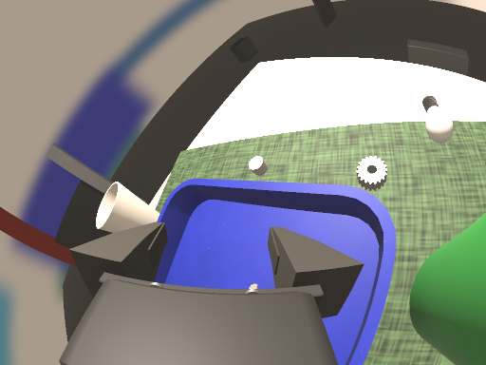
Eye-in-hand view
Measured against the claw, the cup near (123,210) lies left.
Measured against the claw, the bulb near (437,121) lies right.
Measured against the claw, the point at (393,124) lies right.
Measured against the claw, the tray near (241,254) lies right.
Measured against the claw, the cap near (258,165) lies right.
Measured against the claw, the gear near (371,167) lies right.
